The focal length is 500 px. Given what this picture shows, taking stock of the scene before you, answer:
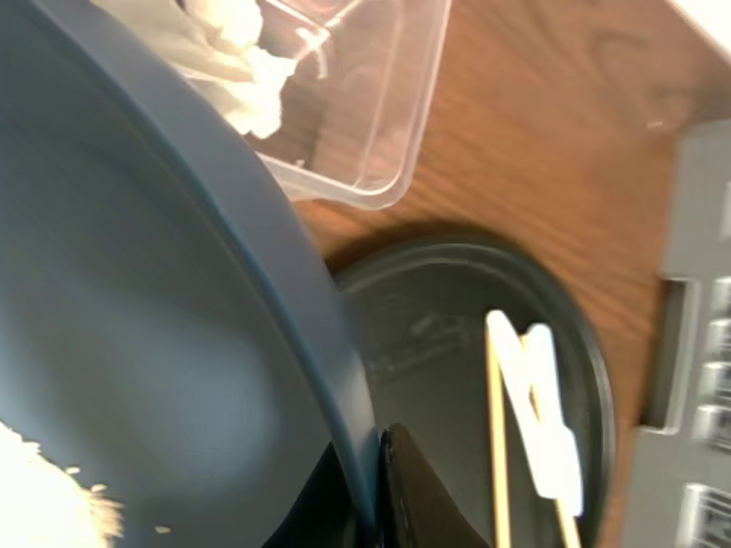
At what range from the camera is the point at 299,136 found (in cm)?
30.2

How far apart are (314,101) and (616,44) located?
32.1 cm

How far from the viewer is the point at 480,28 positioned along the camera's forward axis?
1.224 feet

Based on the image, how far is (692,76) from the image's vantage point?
1.702ft

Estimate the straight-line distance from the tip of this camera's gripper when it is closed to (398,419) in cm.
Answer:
25.3

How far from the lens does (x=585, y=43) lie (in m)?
0.433

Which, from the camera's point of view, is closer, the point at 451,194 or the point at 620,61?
the point at 451,194

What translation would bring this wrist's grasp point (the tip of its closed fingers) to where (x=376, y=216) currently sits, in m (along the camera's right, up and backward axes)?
(0.007, 0.072, -0.237)

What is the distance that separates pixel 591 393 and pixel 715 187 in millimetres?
234

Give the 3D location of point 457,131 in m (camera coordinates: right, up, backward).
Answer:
(0.068, 0.105, -0.364)

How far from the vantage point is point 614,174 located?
456 millimetres

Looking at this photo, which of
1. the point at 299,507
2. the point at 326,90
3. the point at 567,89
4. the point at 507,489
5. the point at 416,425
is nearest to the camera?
the point at 299,507

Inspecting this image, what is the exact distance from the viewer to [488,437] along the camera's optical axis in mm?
380

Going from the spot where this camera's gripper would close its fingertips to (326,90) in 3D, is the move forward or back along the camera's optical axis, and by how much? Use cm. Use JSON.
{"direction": "forward", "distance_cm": 21.5}

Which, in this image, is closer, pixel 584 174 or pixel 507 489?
pixel 507 489

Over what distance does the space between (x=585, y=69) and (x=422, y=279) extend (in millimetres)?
258

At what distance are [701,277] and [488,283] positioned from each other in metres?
0.236

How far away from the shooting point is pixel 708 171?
477 mm

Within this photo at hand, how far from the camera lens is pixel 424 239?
34.3 centimetres

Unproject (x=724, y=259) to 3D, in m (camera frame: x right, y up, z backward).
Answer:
(0.327, 0.013, -0.442)

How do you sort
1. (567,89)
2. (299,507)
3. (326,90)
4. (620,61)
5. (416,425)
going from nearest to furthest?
1. (299,507)
2. (326,90)
3. (416,425)
4. (567,89)
5. (620,61)

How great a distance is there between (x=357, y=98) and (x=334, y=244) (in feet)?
0.318

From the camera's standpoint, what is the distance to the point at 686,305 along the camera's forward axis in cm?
46.2

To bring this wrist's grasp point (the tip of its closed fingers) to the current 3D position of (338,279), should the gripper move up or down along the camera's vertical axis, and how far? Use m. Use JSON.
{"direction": "up", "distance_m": 0.031}

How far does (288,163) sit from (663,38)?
432 mm

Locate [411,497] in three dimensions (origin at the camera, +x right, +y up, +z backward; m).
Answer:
(0.006, -0.029, -0.064)

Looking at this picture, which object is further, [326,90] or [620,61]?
[620,61]
